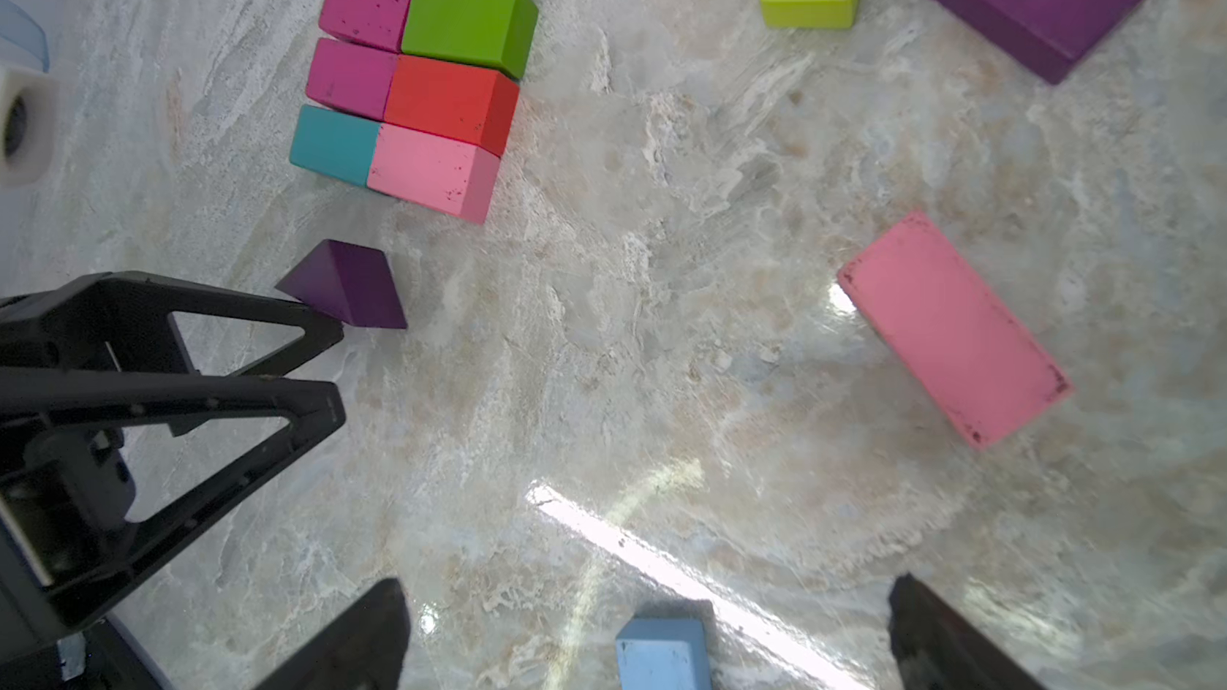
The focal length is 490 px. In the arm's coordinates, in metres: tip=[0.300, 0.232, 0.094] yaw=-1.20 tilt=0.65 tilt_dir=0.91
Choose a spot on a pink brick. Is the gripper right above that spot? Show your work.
Pink brick: at (976, 358)
Spot straight below the gripper: (746, 499)
Error right in the picture ≈ 0.068 m
Error up in the picture ≈ 0.045 m
Picture right, in the arm's axes = (cos(yaw), sin(yaw)) = (cos(-1.20), sin(-1.20)) = (0.362, -0.932)
Picture up, in the arm's axes = (-sin(yaw), cos(yaw)) = (0.932, 0.362)
Move = error right · picture right + error up · picture up = 0.068 · (0.362, -0.932) + 0.045 · (0.932, 0.362) = (0.067, -0.047) m
New position = tip + move = (0.300, 0.232) + (0.067, -0.047) = (0.367, 0.185) m
Distance to move = √(0.067² + (-0.047)²) = 0.082 m
Lined up (within 0.02 m)? 0.082 ≥ 0.02, so no
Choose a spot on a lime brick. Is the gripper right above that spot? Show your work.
Lime brick: at (469, 23)
Spot straight below the gripper: (746, 499)
Error right in the picture ≈ -0.111 m
Error up in the picture ≈ 0.179 m
Picture right, in the arm's axes = (cos(yaw), sin(yaw)) = (cos(-1.20), sin(-1.20)) = (0.362, -0.932)
Picture up, in the arm's axes = (-sin(yaw), cos(yaw)) = (0.932, 0.362)
Move = error right · picture right + error up · picture up = -0.111 · (0.362, -0.932) + 0.179 · (0.932, 0.362) = (0.127, 0.168) m
New position = tip + move = (0.300, 0.232) + (0.127, 0.168) = (0.427, 0.400) m
Distance to move = √(0.127² + 0.168²) = 0.211 m
Lined up (within 0.02 m)? 0.211 ≥ 0.02, so no
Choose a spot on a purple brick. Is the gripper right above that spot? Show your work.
Purple brick: at (342, 279)
Spot straight below the gripper: (746, 499)
Error right in the picture ≈ -0.172 m
Error up in the picture ≈ 0.079 m
Picture right, in the arm's axes = (cos(yaw), sin(yaw)) = (cos(-1.20), sin(-1.20)) = (0.362, -0.932)
Picture up, in the arm's axes = (-sin(yaw), cos(yaw)) = (0.932, 0.362)
Move = error right · picture right + error up · picture up = -0.172 · (0.362, -0.932) + 0.079 · (0.932, 0.362) = (0.011, 0.189) m
New position = tip + move = (0.300, 0.232) + (0.011, 0.189) = (0.311, 0.421) m
Distance to move = √(0.011² + 0.189²) = 0.189 m
Lined up (within 0.02 m)? 0.189 ≥ 0.02, so no
